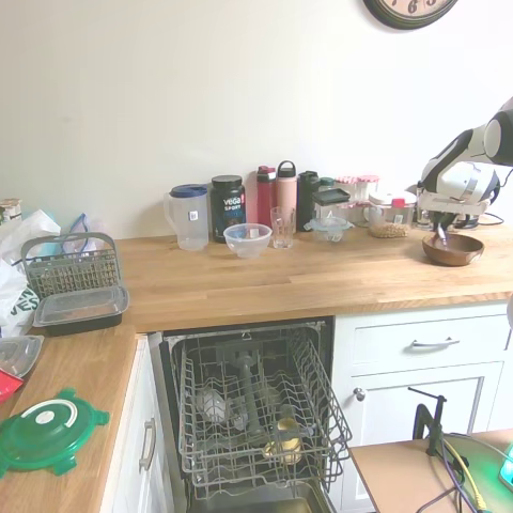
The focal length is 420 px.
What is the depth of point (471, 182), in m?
1.096
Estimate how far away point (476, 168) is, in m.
1.103
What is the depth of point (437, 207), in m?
1.307
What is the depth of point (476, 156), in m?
0.956
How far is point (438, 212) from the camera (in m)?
1.328
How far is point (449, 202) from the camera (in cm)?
128.4
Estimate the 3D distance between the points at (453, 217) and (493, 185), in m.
0.253
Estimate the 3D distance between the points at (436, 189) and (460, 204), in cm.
20.7
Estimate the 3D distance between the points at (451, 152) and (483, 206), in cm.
37.1
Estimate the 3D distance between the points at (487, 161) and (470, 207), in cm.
37.8
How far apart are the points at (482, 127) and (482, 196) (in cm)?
23.0
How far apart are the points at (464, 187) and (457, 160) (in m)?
0.131
